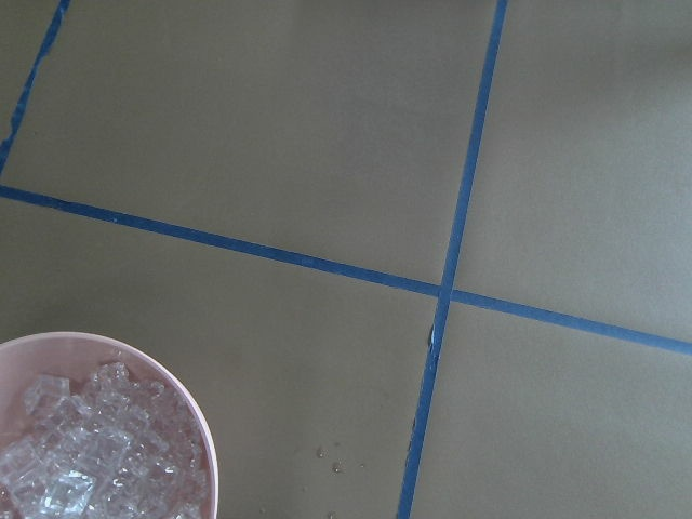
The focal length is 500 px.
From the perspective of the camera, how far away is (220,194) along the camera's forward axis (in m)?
0.436

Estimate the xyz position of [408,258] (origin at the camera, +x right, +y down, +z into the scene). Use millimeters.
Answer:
(52, 1, 431)

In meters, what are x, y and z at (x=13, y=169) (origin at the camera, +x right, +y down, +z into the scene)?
(-0.290, -0.077, 0.433)

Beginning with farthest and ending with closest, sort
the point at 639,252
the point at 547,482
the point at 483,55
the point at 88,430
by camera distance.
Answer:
the point at 483,55
the point at 639,252
the point at 547,482
the point at 88,430

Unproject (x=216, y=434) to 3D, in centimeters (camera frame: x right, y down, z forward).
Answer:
(-10.4, 14.0, 39.7)

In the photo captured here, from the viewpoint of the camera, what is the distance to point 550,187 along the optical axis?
448 millimetres

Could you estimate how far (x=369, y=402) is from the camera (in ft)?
1.333

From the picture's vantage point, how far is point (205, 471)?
0.361 meters

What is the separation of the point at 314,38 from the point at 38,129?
0.854ft

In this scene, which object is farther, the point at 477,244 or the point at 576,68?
the point at 576,68

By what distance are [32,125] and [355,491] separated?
1.367ft

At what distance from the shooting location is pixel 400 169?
44.6 cm

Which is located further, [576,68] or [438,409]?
[576,68]

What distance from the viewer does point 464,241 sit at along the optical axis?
43.6 cm

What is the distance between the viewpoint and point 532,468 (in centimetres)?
40.1

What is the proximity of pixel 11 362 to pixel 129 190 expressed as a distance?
16.7 cm

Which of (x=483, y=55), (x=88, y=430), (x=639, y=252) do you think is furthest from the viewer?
(x=483, y=55)

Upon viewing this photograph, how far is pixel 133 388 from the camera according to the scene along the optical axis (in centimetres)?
36.8

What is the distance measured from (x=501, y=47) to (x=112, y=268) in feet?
1.328

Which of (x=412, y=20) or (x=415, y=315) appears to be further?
(x=412, y=20)

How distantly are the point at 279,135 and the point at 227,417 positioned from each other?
24.5 centimetres

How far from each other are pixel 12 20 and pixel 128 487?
1.402 ft

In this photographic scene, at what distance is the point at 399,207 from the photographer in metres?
0.439
